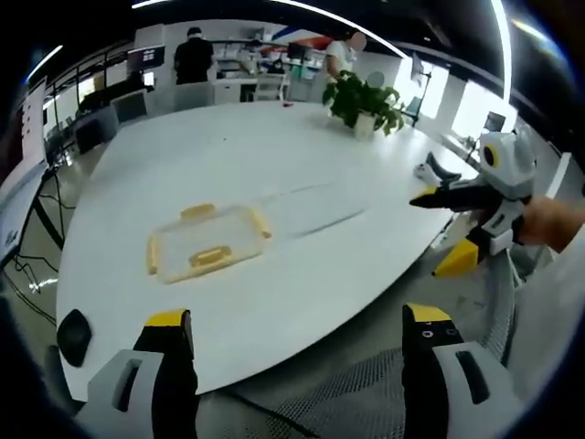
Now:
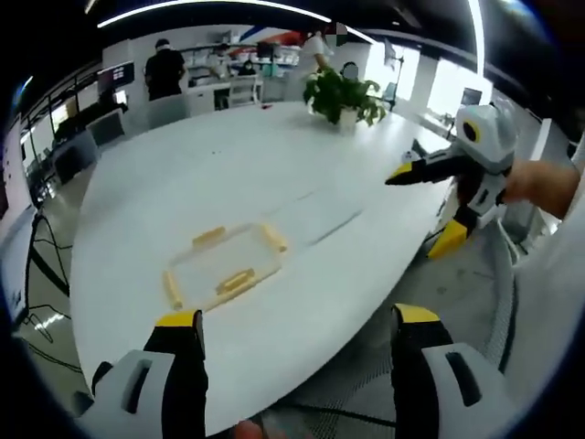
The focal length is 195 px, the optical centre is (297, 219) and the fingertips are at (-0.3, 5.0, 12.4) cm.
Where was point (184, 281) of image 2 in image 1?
[166, 248]
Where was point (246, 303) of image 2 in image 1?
[220, 280]
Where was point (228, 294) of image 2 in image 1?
[201, 267]
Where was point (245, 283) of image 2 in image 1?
[220, 260]
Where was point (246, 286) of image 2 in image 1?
[222, 264]
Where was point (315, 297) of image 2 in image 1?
[291, 288]
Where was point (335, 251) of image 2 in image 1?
[324, 246]
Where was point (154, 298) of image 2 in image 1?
[135, 262]
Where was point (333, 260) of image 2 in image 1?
[318, 254]
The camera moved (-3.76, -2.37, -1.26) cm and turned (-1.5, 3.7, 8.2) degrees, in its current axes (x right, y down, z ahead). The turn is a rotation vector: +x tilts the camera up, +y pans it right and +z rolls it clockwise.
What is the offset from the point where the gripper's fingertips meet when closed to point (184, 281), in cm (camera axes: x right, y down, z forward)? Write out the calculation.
Match in image 1: (166, 248)
Lens distortion: too large to triangulate
Estimated depth: about 25.1 cm
Right of the camera: about -17.4 cm
Down from the camera: about 9.4 cm
From the fingertips = (right, down, depth) - fingertips = (-17.4, 9.4, 25.1) - (-0.3, 5.0, 12.4) = (-17.1, 4.4, 12.7) cm
Would closing now pinch that exact spot? no
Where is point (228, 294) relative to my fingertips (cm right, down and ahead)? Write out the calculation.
Match in image 1: (201, 267)
Lens distortion: large, but it mostly cancels out here
With the camera's turn undone = (201, 267) rotated by (1.5, -3.7, -8.2) degrees = (193, 278)
Shift in x = 193 - 228 = -35 px
Pixels from centre = 193 - 297 = -104 px
Depth = (focal length * move right - pixels from centre * move ahead) / shift = (195 * (-3.76) - (-104) * (-1.26)) / (-35) = (-733.2 - 131.04) / (-35) = -864.24 / (-35) = 24.7 cm
Right of the camera: about -9.8 cm
Down from the camera: about 10.5 cm
From the fingertips = (right, down, depth) - fingertips = (-9.8, 10.5, 24.7) - (-0.3, 5.0, 12.4) = (-9.5, 5.5, 12.3) cm
Would closing now pinch that exact spot? no
